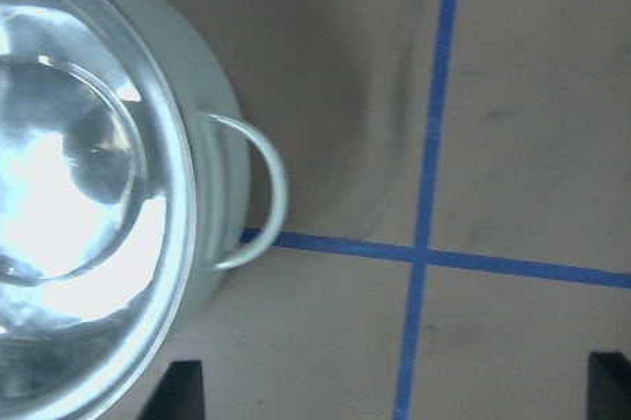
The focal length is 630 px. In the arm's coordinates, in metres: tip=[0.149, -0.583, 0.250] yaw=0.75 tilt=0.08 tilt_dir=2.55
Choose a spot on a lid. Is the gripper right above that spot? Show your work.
Lid: pixel (50, 185)
Where the gripper would land: (370, 223)
Error right in the image ~ -0.181 m
Error up in the image ~ 0.032 m
Image right, in the arm's axes = (cos(yaw), sin(yaw)) = (cos(0.75), sin(0.75)) = (0.732, 0.682)
Image up, in the arm's axes = (-sin(yaw), cos(yaw)) = (-0.682, 0.732)
Move = error right * image right + error up * image up = -0.181 * (0.732, 0.682) + 0.032 * (-0.682, 0.732) = (-0.154, -0.100) m
Goal = tip + move = (0.149, -0.583) + (-0.154, -0.100) = (-0.005, -0.683) m
Length of the move = sqrt((-0.154)**2 + (-0.100)**2) = 0.184 m
Lined up (within 0.02 m)? 0.184 >= 0.02, so no
